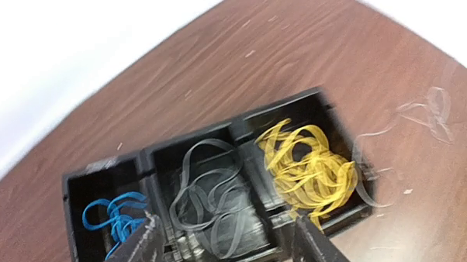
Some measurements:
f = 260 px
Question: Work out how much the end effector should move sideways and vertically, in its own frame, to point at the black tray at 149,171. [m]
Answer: 0.090 metres left, 0.111 metres down.

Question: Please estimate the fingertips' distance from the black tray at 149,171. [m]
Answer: Roughly 0.213 metres.

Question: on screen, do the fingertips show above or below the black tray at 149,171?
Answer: Below.

